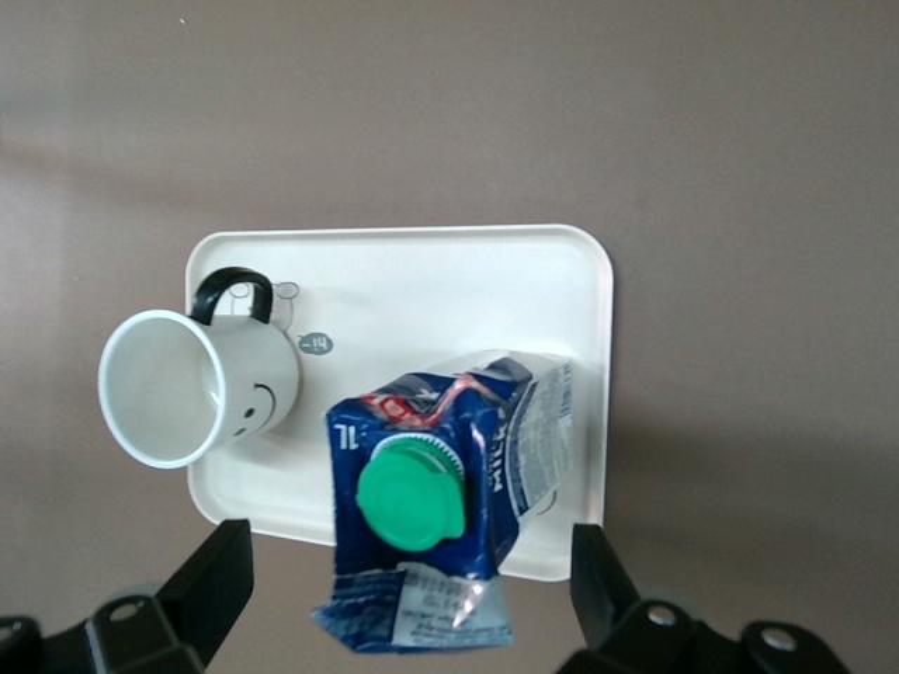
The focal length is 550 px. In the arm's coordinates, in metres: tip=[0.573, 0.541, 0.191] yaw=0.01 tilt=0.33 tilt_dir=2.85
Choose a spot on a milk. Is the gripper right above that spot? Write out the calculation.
Milk: at (429, 521)
Spot straight below the gripper: (417, 536)
Error right in the image ≈ 0.006 m
Error up in the image ≈ 0.008 m
Image right, in the arm's axes = (cos(yaw), sin(yaw)) = (cos(0.01), sin(0.01)) = (1.000, 0.010)
Image up, in the arm's axes = (-sin(yaw), cos(yaw)) = (-0.010, 1.000)
Move = error right · image right + error up · image up = 0.006 · (1.000, 0.010) + 0.008 · (-0.010, 1.000) = (0.006, 0.008) m
Target = tip + move = (0.573, 0.541) + (0.006, 0.008) = (0.579, 0.549) m
Length of the move = √(0.006² + 0.008²) = 0.010 m
Lined up (within 0.02 m)? 0.010 < 0.02, so yes
